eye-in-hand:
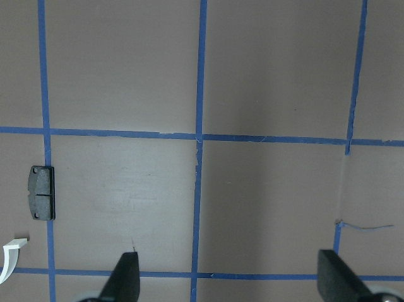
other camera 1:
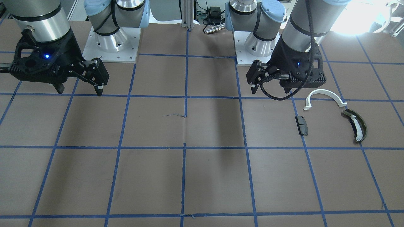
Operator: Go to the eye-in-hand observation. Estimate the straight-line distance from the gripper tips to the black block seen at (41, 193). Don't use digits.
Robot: forty-one centimetres
